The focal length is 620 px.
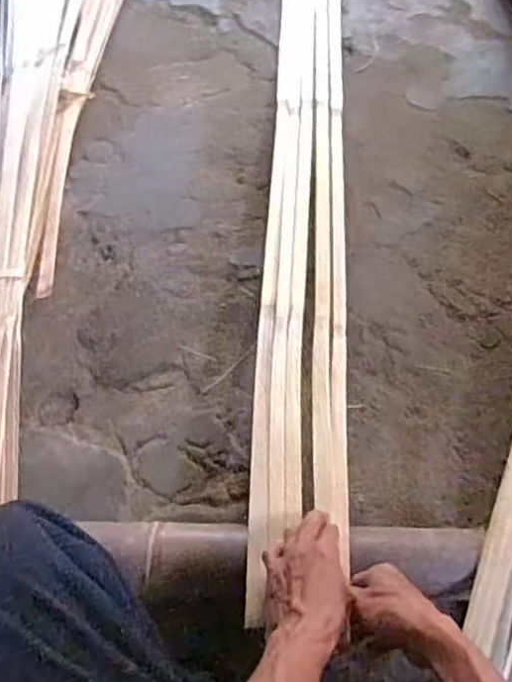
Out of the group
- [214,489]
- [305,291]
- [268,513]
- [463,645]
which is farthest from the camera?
[305,291]

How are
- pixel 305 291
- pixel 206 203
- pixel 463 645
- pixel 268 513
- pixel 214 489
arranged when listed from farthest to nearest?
pixel 206 203 → pixel 305 291 → pixel 214 489 → pixel 268 513 → pixel 463 645

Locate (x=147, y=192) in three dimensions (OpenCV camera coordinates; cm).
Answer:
(-15.9, -21.9, 89.9)

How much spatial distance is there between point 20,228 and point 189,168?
26.3 cm

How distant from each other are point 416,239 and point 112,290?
1.385 ft

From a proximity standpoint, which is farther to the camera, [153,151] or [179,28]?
[179,28]

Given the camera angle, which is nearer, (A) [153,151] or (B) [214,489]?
(B) [214,489]

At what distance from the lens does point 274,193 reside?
0.87m

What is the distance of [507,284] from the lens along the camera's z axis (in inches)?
32.66

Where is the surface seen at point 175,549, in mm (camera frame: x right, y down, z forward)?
(-78, 203, 627)

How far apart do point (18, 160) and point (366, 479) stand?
61.6 cm

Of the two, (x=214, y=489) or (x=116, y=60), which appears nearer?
(x=214, y=489)

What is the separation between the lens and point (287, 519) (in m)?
0.63

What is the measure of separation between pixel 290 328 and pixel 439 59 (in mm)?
579

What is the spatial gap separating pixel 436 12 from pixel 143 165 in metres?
0.61

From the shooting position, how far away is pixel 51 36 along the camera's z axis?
959 mm

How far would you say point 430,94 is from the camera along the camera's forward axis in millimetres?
965

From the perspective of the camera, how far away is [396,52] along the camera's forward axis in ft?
3.32

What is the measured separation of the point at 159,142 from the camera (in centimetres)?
93.6

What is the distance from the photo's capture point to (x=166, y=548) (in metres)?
0.62

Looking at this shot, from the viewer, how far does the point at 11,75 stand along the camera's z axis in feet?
3.04

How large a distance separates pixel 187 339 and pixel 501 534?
41.9cm

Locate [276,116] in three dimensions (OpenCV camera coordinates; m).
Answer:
(0.032, -0.352, 0.949)
